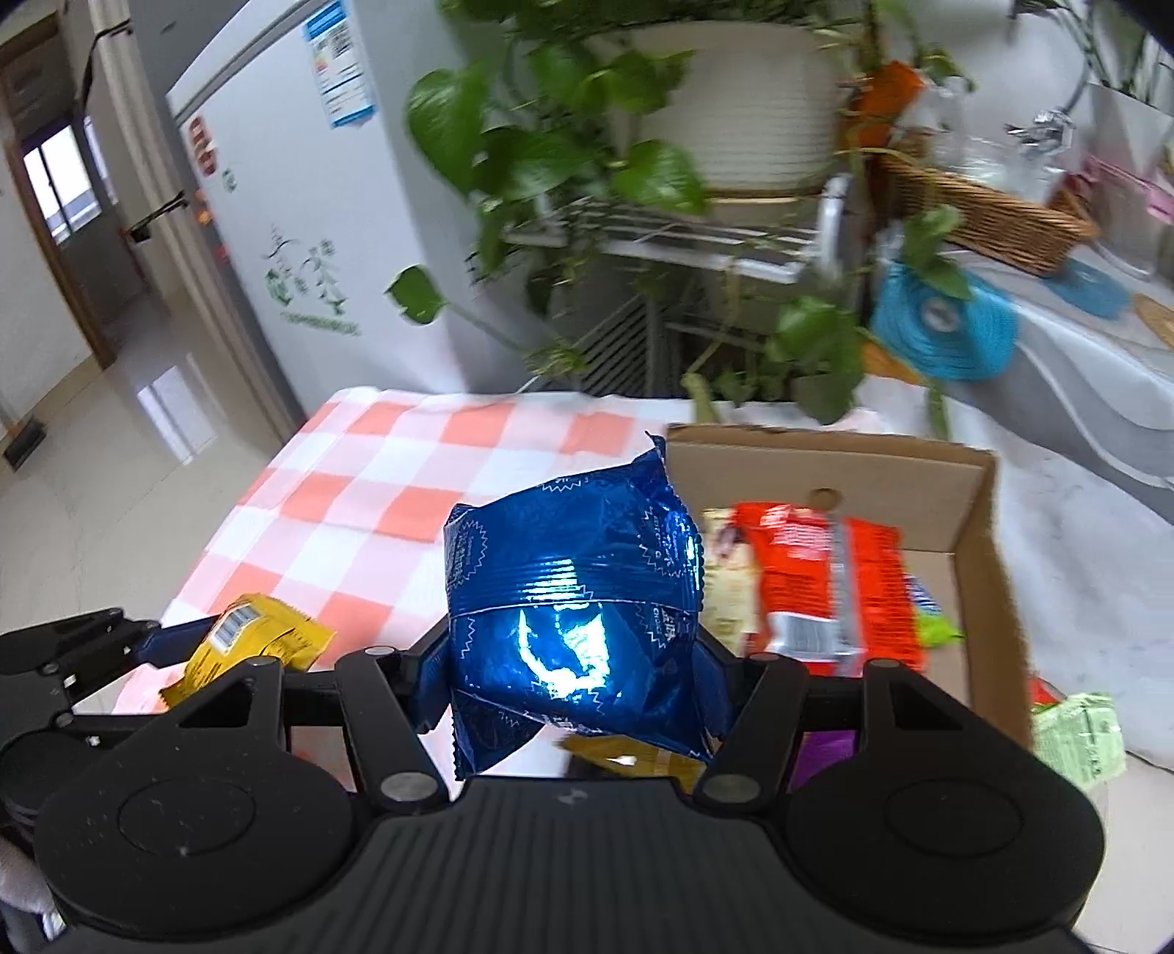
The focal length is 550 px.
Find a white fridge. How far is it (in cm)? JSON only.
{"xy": [323, 200], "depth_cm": 42.8}
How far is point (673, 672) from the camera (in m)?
0.11
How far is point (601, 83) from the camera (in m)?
0.23
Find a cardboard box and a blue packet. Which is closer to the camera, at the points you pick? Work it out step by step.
Cardboard box: at (927, 488), depth: about 25.9 cm
Blue packet: at (572, 581), depth: about 11.4 cm
Depths: 11.4 < 25.9
Closer to the camera: blue packet
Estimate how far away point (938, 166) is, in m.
0.28
